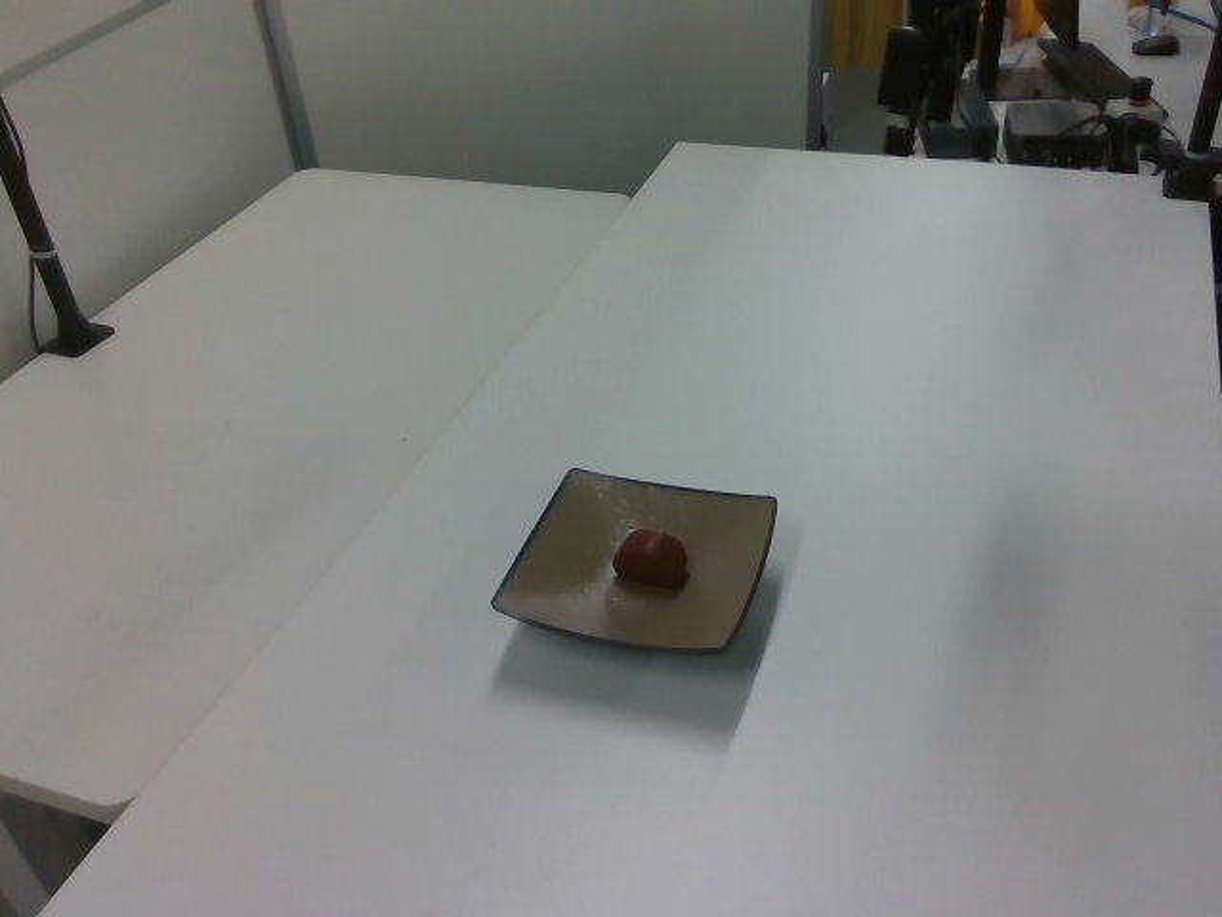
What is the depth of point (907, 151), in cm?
93.9
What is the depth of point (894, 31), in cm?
88.1
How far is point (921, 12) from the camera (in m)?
0.889
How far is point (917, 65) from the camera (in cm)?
88.3
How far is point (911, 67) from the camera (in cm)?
88.1
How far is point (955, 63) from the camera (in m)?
0.965
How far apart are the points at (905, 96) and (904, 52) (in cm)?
3.2
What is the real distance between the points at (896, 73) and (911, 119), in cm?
4.7
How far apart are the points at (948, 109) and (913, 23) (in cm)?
12.1
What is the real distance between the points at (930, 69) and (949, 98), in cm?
9.3
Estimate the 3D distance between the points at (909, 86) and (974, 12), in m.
0.132
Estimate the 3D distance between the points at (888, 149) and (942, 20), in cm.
10.3
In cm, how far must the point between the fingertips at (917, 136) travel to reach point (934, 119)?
4.4
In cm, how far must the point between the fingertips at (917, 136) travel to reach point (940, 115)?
4.4
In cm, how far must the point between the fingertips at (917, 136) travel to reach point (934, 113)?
4.4
